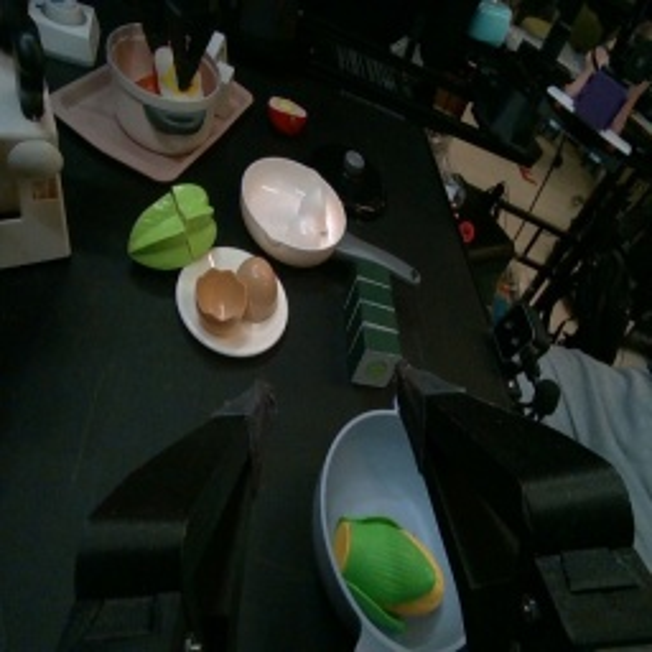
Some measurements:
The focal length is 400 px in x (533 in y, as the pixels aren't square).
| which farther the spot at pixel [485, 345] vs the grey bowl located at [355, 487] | the spot at pixel [485, 345] |
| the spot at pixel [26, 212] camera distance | 279mm |
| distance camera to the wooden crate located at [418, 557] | no wooden crate in this image |
